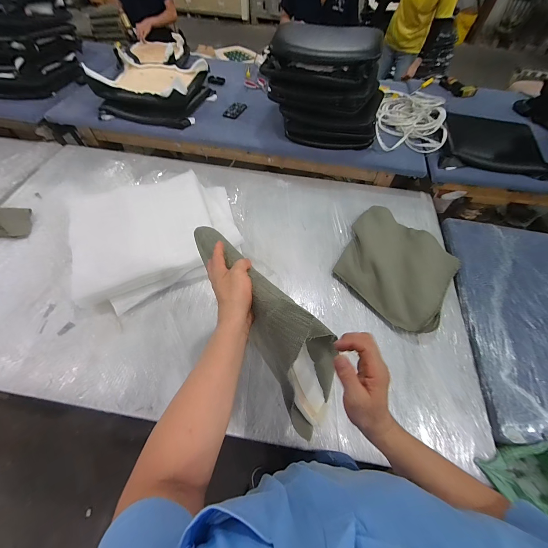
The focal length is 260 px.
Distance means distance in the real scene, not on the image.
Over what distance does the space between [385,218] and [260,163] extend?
70.9cm

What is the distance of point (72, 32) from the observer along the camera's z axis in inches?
55.42

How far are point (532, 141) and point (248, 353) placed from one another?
1.698 m

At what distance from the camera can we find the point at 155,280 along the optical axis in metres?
0.931

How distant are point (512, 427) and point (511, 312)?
0.398 m

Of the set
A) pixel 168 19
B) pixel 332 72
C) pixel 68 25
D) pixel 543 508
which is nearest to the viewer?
pixel 543 508

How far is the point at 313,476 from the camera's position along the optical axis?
0.341 metres

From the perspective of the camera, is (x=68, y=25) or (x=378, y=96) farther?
(x=68, y=25)

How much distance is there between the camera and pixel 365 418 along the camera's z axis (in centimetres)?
35.2

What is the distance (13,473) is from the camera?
3.694 ft

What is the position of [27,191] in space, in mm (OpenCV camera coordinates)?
(-1182, -394, 1233)

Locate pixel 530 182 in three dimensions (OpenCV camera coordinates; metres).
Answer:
(1.180, -0.421, 1.181)

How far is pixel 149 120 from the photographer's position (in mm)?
1328

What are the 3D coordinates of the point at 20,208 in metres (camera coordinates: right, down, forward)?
(-1.112, -0.287, 1.127)

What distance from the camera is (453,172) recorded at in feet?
3.985

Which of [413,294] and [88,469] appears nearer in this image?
[413,294]

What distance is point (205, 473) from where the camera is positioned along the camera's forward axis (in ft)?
1.050

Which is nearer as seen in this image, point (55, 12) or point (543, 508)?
point (543, 508)

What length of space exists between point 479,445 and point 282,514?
0.783 meters

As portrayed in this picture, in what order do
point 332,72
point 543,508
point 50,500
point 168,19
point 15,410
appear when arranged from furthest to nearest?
point 168,19, point 15,410, point 50,500, point 332,72, point 543,508

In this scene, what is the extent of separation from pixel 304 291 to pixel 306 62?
891 millimetres

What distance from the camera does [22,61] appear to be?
128.8 centimetres

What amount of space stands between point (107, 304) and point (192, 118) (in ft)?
3.369
